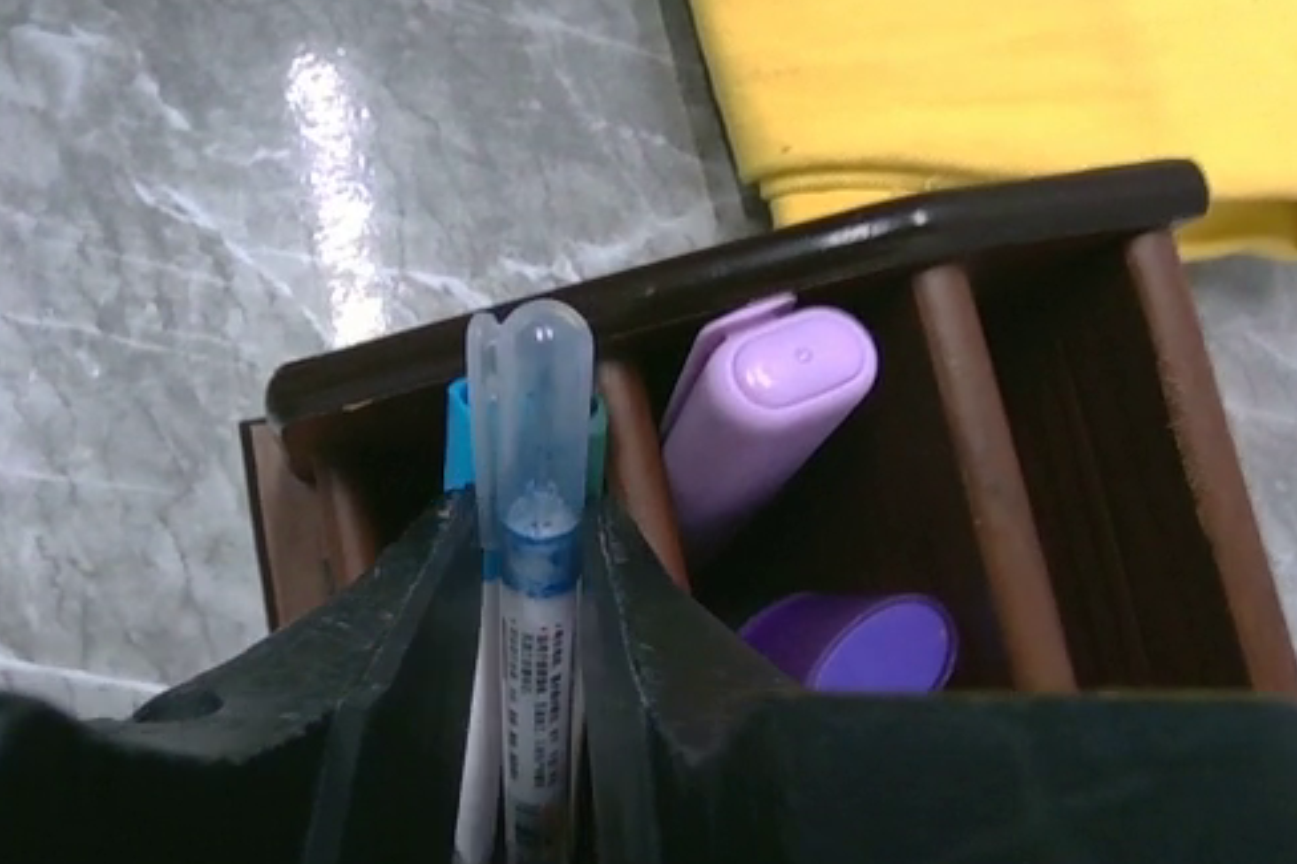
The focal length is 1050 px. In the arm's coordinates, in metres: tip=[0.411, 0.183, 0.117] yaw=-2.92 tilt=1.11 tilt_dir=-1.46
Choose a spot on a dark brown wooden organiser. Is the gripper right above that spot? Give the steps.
Dark brown wooden organiser: at (1027, 405)
Where the gripper would land: (527, 517)
Gap right in the picture: about 0.078 m
Gap up in the picture: about 0.018 m
Picture right, in the arm's axes = (cos(yaw), sin(yaw)) = (cos(-2.92), sin(-2.92)) = (-0.976, -0.220)
Picture up, in the arm's axes = (-sin(yaw), cos(yaw)) = (0.220, -0.976)
Move = gap right * picture right + gap up * picture up = 0.078 * (-0.976, -0.220) + 0.018 * (0.220, -0.976) = (-0.072, -0.035) m
Goal = tip + move = (0.411, 0.183) + (-0.072, -0.035) = (0.339, 0.148) m
Length of the move = sqrt((-0.072)^2 + (-0.035)^2) = 0.080 m
Lined up (within 0.02 m)? 0.080 >= 0.02, so no
